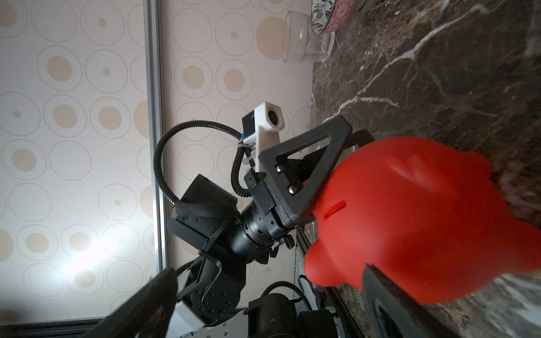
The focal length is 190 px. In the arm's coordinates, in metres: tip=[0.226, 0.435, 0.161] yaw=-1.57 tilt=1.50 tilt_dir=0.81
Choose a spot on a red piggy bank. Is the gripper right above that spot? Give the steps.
Red piggy bank: pixel (412, 213)
Where the gripper would land: (531, 273)
Gap right in the image ≈ 0.016 m (measured in the arm's xy plane; from this camera angle, the point appears left of the landing spot)
Gap up in the image ≈ 0.029 m
Image right, in the arm's axes = (cos(yaw), sin(yaw)) = (cos(-1.57), sin(-1.57)) = (0.001, -1.000)
Image up, in the arm's axes = (-sin(yaw), cos(yaw)) = (1.000, 0.001)
Move = gap right × image right + gap up × image up = 0.016 × (0.001, -1.000) + 0.029 × (1.000, 0.001) = (0.029, -0.016) m
New position = tip + move = (0.226, 0.435) + (0.029, -0.016) = (0.255, 0.419) m
Length of the move = √(0.029² + (-0.016)²) = 0.033 m
Lined up (within 0.02 m)? 0.033 ≥ 0.02, so no
